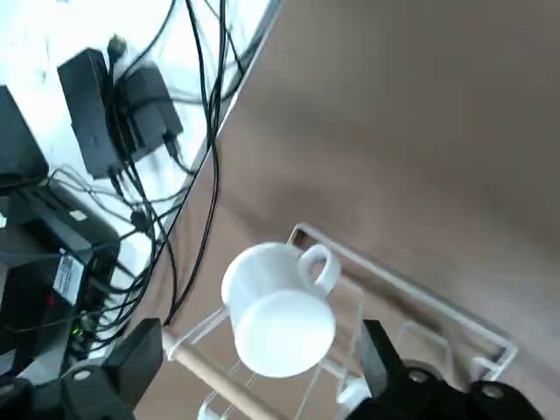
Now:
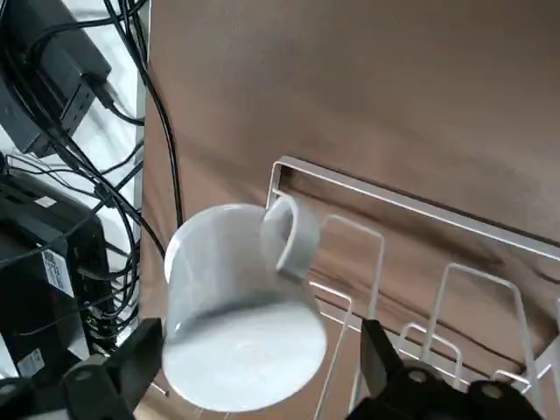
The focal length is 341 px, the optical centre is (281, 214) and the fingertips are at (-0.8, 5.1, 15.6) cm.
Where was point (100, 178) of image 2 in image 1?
[147, 206]
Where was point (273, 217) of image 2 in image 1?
[307, 258]
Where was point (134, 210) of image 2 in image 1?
[164, 239]
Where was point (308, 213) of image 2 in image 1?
[333, 259]
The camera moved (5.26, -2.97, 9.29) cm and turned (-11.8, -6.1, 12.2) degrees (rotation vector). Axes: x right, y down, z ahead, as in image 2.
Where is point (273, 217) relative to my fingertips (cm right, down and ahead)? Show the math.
Same point in image 1: (307, 258)
Lens distortion: small
Without the rotation = (307, 258) rotated by (11.8, 6.1, -12.2) degrees = (345, 178)
Shift in x = 345 - 273 = 72 px
Pixels from centre = 345 - 281 = 64 px
Depth = (focal length * move right - pixels from centre * move ahead) / shift = (341 * 5.26 - 64 * 9.29) / 72 = (1793.66 - 594.56) / 72 = 1199.1 / 72 = 16.7 cm
Right of the camera = (x - centre x) * depth / focal length = (273 - 281) * 16.7 / 341 = -0.4 cm
Down from the camera = (y - centre y) * depth / focal length = (217 - 214) * 16.7 / 341 = 0.1 cm
Offset = (right, down, depth) - fingertips = (-0.4, 0.1, 16.7) - (-0.8, 5.1, 15.6) = (0.4, -5.0, 1.1) cm
Between the fingers? no
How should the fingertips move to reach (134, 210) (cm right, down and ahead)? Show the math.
Same point in image 1: (164, 239)
Lens distortion: small
Without the rotation = (164, 239) rotated by (11.8, 6.1, -12.2) degrees = (203, 189)
Shift in x = 203 - 134 = 69 px
Pixels from centre = 203 - 281 = -78 px
Depth = (focal length * move right - pixels from centre * move ahead) / shift = (341 * 5.26 - (-78) * 9.29) / 69 = (1793.66 - (-724.62)) / 69 = 2518.28 / 69 = 36.5 cm
Right of the camera ~ -15.9 cm
Down from the camera ~ -0.5 cm
Offset = (right, down, depth) - fingertips = (-15.9, -0.5, 36.5) - (-0.8, 5.1, 15.6) = (-15.1, -5.6, 20.9) cm
Between the fingers? no
